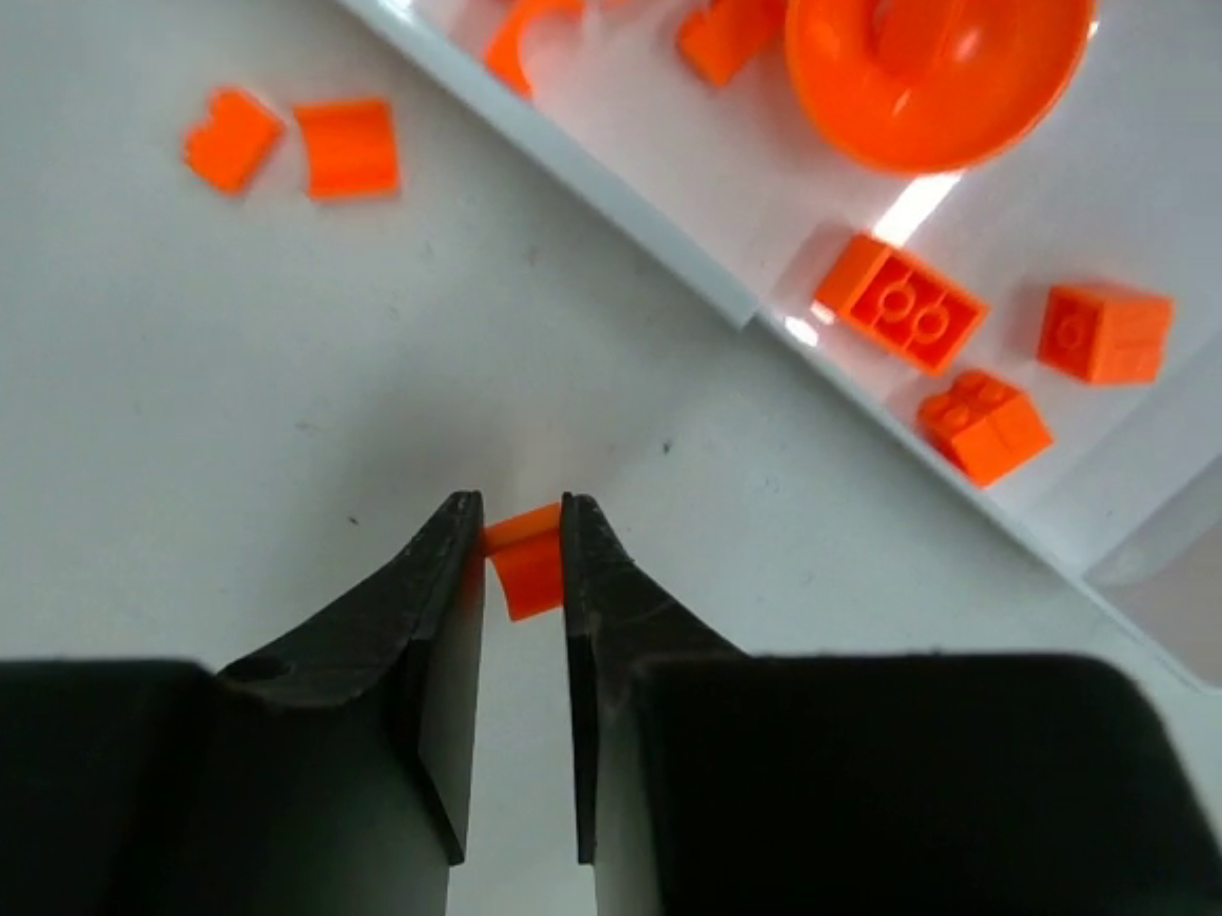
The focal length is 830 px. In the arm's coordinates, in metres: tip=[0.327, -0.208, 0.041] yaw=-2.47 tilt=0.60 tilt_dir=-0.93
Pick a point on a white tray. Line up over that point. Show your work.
White tray: pixel (722, 182)
Where the gripper would land: (520, 511)
Gap right in the image ≈ 0.038 m
Gap up in the image ≈ 0.056 m
Image right, in the arm's axes = (cos(yaw), sin(yaw)) = (cos(-2.47), sin(-2.47)) = (-0.783, -0.622)
Image up, in the arm's axes = (-sin(yaw), cos(yaw)) = (0.622, -0.783)
Move = gap right × image right + gap up × image up = 0.038 × (-0.783, -0.622) + 0.056 × (0.622, -0.783) = (0.005, -0.067) m
New position = tip + move = (0.327, -0.208) + (0.005, -0.067) = (0.332, -0.275) m
Distance to move = √(0.005² + (-0.067)²) = 0.067 m
Lined up before the move (within 0.02 m)? 0.067 ≥ 0.02, so no
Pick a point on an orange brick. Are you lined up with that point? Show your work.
Orange brick: pixel (1106, 330)
Where the gripper would land: (520, 511)
Gap right in the image ≈ 0.106 m
Gap up in the image ≈ 0.031 m
Image right, in the arm's axes = (cos(yaw), sin(yaw)) = (cos(-2.47), sin(-2.47)) = (-0.783, -0.622)
Image up, in the arm's axes = (-sin(yaw), cos(yaw)) = (0.622, -0.783)
Move = gap right × image right + gap up × image up = 0.106 × (-0.783, -0.622) + 0.031 × (0.622, -0.783) = (-0.064, -0.090) m
New position = tip + move = (0.327, -0.208) + (-0.064, -0.090) = (0.263, -0.298) m
Distance to move = √((-0.064)² + (-0.090)²) = 0.110 m
Lined up (within 0.02 m)? 0.110 ≥ 0.02, so no
